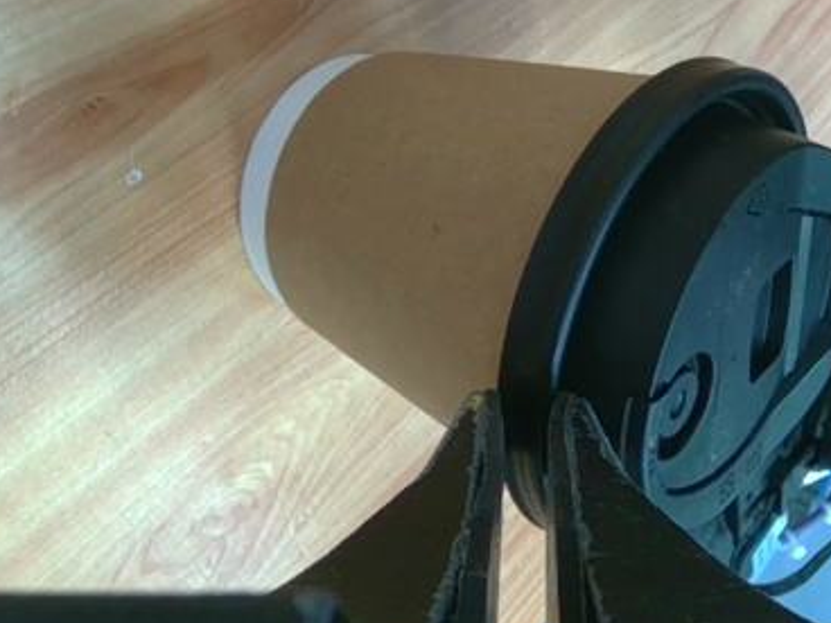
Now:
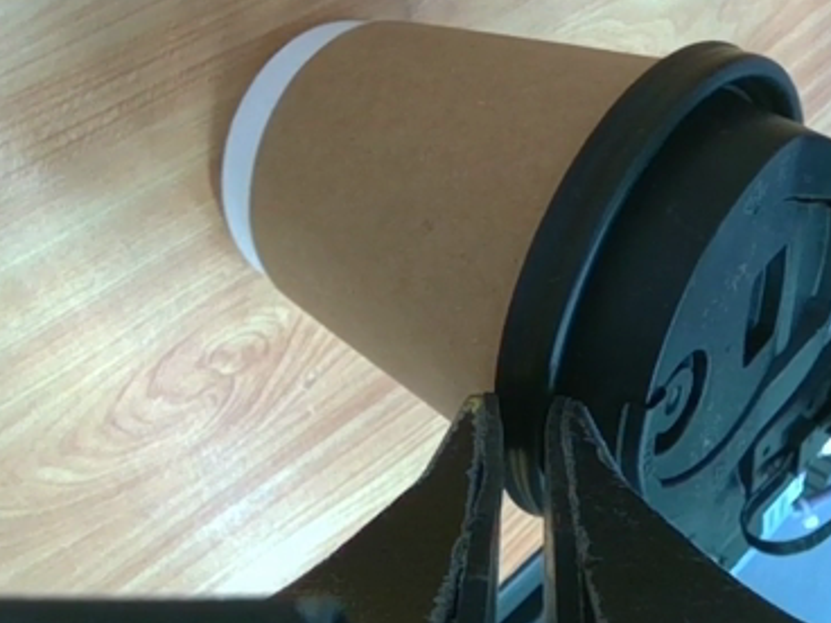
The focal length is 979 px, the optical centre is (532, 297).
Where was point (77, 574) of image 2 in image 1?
out of view
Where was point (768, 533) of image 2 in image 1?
[758, 575]
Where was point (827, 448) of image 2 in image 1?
[807, 479]
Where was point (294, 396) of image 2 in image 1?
[286, 541]
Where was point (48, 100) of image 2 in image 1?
[18, 316]
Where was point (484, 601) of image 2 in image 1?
on the gripper
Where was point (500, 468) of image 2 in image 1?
on the gripper
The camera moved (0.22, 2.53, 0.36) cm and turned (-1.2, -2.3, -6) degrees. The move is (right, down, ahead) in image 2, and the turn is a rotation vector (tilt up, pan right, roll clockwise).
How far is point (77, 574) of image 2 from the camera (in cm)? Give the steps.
Match in image 1: out of view, so can't triangulate
Depth: about 22.0 cm
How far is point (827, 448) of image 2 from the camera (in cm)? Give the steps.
Match in image 1: (807, 479)
Lens distortion: small
With the camera's turn undone = (807, 479) rotated by (1.2, 2.3, 6) degrees = (829, 490)
Disparity in y = 490 - 448 = 42 px
Pixels from centre = 490 - 297 = 193 px
Depth = (focal length * move down - pixels from centre * move ahead) / disparity = (979 * 2.53 - 193 * 0.36) / 42 = (2476.87 - 69.48) / 42 = 2407.39 / 42 = 57.3 cm
